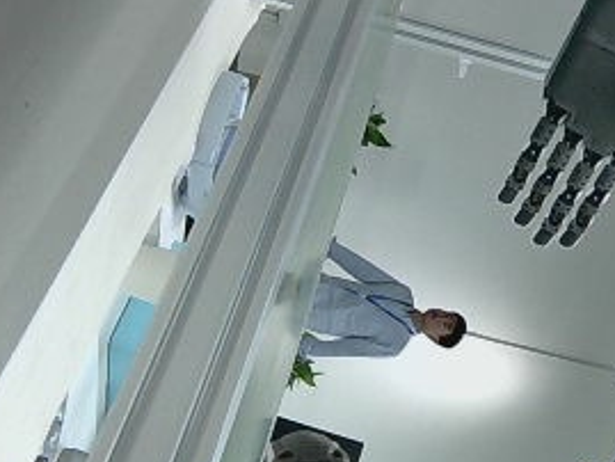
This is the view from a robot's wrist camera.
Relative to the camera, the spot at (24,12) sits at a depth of 25.9 in.
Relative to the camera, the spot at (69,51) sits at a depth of 30.0 in.
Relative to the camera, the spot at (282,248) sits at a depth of 21.4 in.
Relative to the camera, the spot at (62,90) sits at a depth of 30.4 in.
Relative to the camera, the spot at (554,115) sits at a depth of 33.1 in.
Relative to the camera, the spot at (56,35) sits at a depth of 28.5 in.
